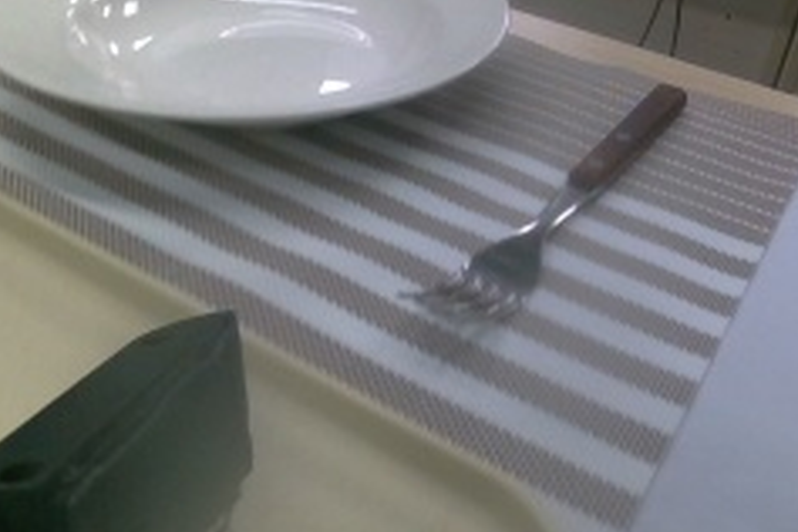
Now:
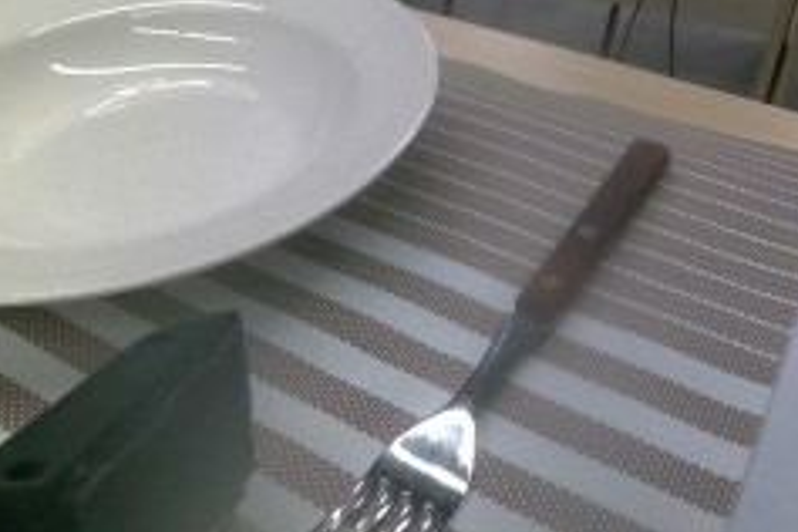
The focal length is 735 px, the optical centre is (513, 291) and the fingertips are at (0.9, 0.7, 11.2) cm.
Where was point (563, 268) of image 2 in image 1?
[605, 157]
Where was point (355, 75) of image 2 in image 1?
[439, 16]
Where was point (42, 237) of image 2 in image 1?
[188, 102]
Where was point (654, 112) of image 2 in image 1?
[669, 81]
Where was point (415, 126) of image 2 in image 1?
[494, 43]
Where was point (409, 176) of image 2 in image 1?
[473, 96]
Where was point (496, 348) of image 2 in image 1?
[553, 205]
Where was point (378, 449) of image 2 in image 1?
[468, 257]
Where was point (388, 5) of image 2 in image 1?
out of view
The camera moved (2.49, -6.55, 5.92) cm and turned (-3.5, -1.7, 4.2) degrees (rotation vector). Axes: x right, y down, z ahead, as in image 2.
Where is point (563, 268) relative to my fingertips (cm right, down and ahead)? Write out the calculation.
Match in image 1: (605, 157)
Lens distortion: small
Without the rotation = (605, 157) rotated by (3.5, 1.7, -4.2) degrees = (617, 102)
Shift in y = 102 - 268 = -166 px
Pixels from centre = 102 - 291 = -189 px
Depth = (focal length * move down - pixels from centre * move ahead) / shift = (735 * (-6.55) - (-189) * 5.92) / (-166) = (-4814.25 - (-1118.88)) / (-166) = -3695.37 / (-166) = 22.3 cm
Right of the camera = (x - centre x) * depth / focal length = (563 - 513) * 22.3 / 735 = 1.5 cm
Down from the camera = (y - centre y) * depth / focal length = (268 - 291) * 22.3 / 735 = -0.7 cm
Offset = (right, down, depth) - fingertips = (1.5, -0.7, 22.3) - (0.9, 0.7, 11.2) = (0.6, -1.4, 11.1) cm
Would closing now pinch that exact spot? no
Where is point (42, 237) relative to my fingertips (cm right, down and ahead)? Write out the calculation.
Match in image 1: (188, 102)
Lens distortion: small
Without the rotation = (188, 102) rotated by (3.5, 1.7, -4.2) degrees = (194, 80)
Shift in y = 80 - 237 = -157 px
Pixels from centre = 80 - 291 = -211 px
Depth = (focal length * move down - pixels from centre * move ahead) / shift = (735 * (-6.55) - (-211) * 5.92) / (-157) = (-4814.25 - (-1249.12)) / (-157) = -3565.13 / (-157) = 22.7 cm
Right of the camera: about -14.7 cm
Down from the camera: about -1.7 cm
Offset = (right, down, depth) - fingertips = (-14.7, -1.7, 22.7) - (0.9, 0.7, 11.2) = (-15.6, -2.4, 11.5) cm
Would closing now pinch that exact spot? no
